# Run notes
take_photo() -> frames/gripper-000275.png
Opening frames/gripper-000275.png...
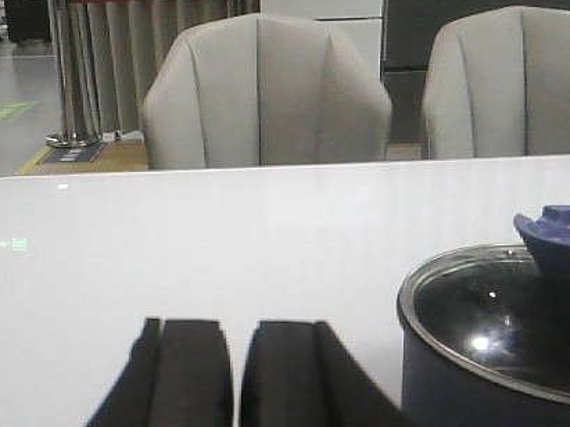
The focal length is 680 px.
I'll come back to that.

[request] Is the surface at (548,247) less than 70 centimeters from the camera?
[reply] Yes
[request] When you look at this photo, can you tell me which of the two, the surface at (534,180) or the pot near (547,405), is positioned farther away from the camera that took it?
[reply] The surface at (534,180)
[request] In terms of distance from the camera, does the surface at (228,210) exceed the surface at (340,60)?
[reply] No
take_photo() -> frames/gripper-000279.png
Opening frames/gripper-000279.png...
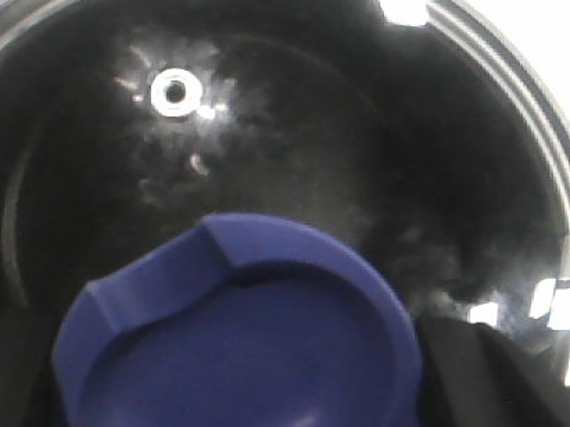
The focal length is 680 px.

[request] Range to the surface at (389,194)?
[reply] 25.4 centimeters
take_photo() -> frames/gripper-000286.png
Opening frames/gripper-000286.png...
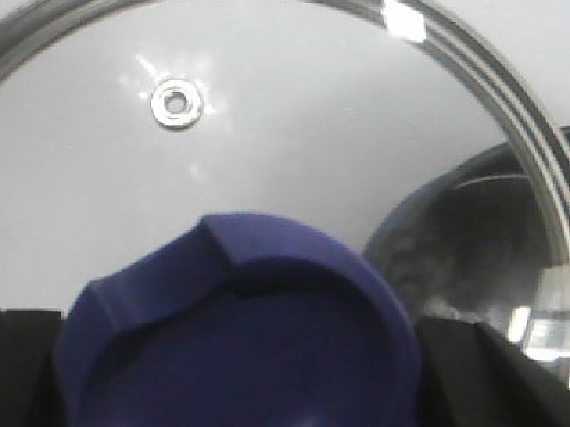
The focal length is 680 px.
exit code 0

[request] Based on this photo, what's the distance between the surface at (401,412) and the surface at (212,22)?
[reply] 24.9 centimeters
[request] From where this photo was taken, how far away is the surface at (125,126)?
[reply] 32.0 centimeters
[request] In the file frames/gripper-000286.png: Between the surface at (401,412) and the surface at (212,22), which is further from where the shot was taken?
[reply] The surface at (212,22)
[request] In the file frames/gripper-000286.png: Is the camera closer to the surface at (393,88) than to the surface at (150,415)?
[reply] No
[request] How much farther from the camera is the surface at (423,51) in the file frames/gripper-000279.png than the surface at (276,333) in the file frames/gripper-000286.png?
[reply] 6.5 centimeters
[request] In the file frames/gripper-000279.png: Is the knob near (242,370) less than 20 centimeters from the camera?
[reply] Yes
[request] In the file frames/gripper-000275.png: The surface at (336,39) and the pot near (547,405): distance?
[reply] 115.5 centimeters
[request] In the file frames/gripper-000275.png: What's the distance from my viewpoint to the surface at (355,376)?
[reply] 9.8 centimeters
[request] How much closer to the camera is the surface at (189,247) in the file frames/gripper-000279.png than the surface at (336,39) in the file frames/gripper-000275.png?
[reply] 126.9 centimeters
